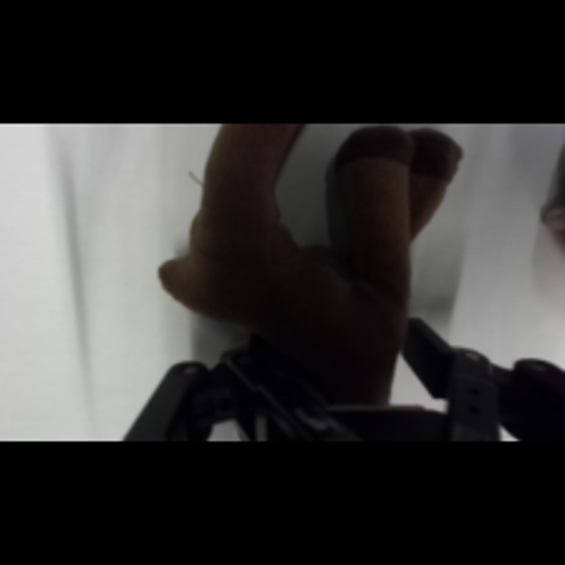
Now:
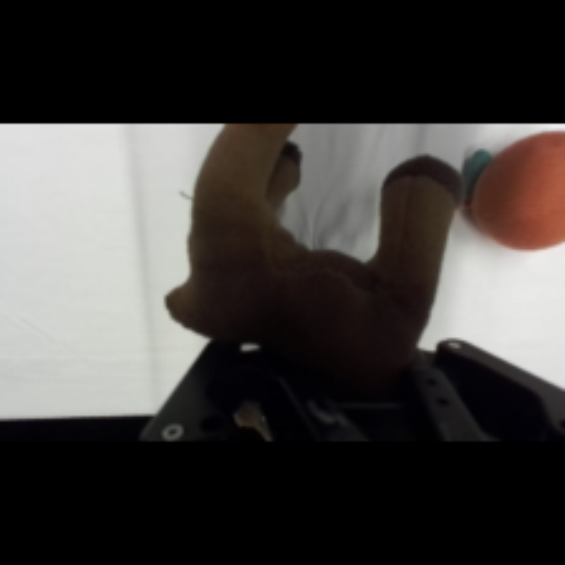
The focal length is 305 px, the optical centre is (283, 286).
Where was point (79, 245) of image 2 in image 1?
out of view
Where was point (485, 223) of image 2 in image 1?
out of view
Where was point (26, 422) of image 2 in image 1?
out of view
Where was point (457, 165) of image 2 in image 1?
[562, 142]
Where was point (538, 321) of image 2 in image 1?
out of view
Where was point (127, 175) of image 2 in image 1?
out of view
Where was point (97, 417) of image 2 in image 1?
out of view
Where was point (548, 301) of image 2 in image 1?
out of view
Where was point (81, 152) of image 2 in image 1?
out of view
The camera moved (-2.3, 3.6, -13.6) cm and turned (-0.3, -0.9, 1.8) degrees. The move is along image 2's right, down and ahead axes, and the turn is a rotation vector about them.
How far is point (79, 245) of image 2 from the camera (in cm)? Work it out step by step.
In image 1: out of view, so can't triangulate
Depth by eye ≈ 30.2 cm
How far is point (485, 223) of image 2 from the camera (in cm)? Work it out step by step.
In image 1: out of view, so can't triangulate
Depth by eye ≈ 25.8 cm
